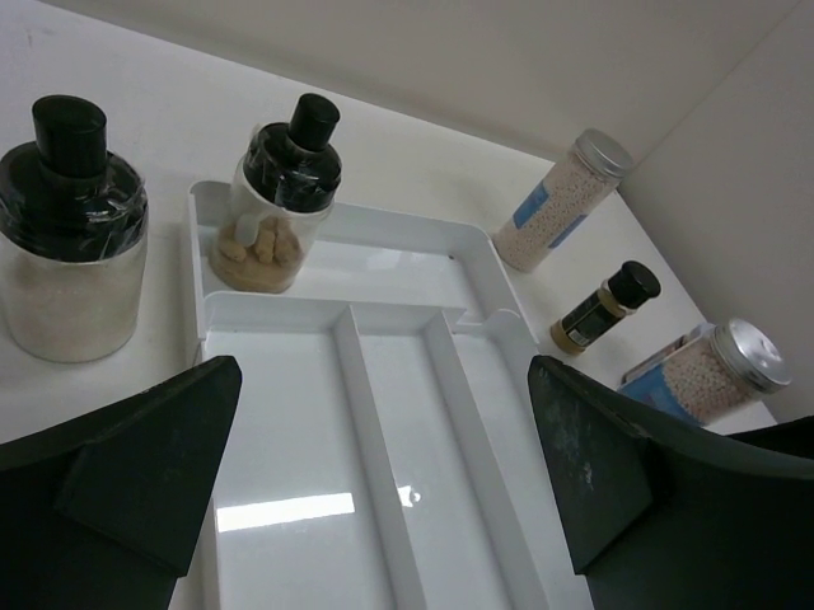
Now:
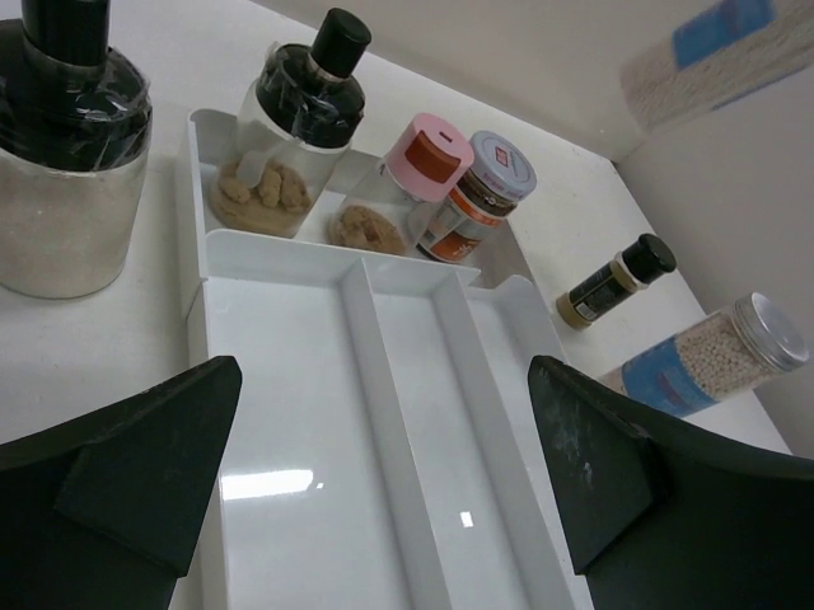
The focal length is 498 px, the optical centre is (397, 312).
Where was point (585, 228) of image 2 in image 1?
[582, 251]
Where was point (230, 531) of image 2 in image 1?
[231, 564]
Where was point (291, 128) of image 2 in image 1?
[274, 199]
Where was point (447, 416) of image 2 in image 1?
[436, 447]
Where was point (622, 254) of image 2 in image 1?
[608, 282]
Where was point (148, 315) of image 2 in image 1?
[157, 371]
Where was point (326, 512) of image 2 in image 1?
[319, 543]
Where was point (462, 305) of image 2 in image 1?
[448, 341]
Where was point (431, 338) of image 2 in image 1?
[422, 374]
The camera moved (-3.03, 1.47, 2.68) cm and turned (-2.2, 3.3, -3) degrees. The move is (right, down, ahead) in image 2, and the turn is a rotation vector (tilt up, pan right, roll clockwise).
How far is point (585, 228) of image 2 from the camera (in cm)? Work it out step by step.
Match in image 1: (582, 251)
Lens distortion: small
Without the rotation = (582, 251) rotated by (2.2, -3.3, 3) degrees = (554, 242)
Shift in x = 554 - 585 = -31 px
Pixels from centre = 554 - 397 = 157 px
Depth = (focal length × move right - pixels from centre × move ahead) / shift = (498 × (-3.03) - 157 × 2.68) / (-31) = (-1508.94 - 420.76) / (-31) = -1929.7 / (-31) = 62.2 cm
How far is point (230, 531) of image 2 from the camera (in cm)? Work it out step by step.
Match in image 1: (231, 564)
Lens distortion: small
Without the rotation = (231, 564) rotated by (2.2, -3.3, 3) degrees = (189, 536)
Shift in x = 189 - 230 = -41 px
Pixels from centre = 189 - 397 = -208 px
Depth = (focal length × move right - pixels from centre × move ahead) / shift = (498 × (-3.03) - (-208) × 2.68) / (-41) = (-1508.94 - (-557.44)) / (-41) = -951.5 / (-41) = 23.2 cm
